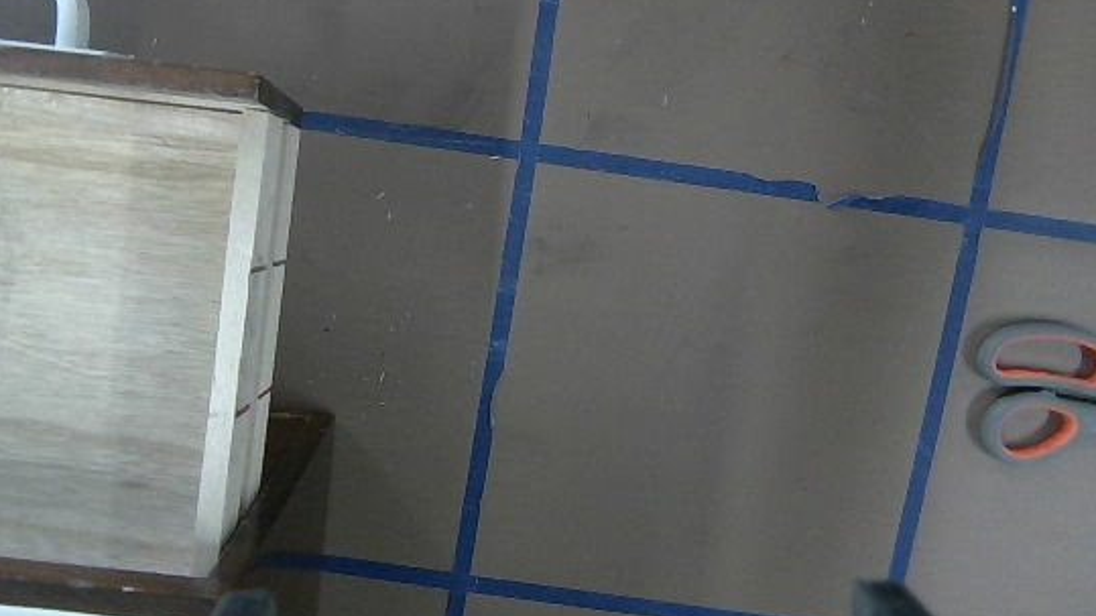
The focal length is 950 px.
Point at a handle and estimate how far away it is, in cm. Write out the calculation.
Location: (1066, 419)
Endpoints: (1056, 395), (1056, 452)
Span in pixels = 452 - 395 = 57 px
Actual span ≈ 3.1 cm
Depth = focal length * actual span / span in pixels = 950 * 3.1 / 57 = 51.7 cm
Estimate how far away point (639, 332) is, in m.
0.505
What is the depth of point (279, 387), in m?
0.508
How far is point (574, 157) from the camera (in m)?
0.493
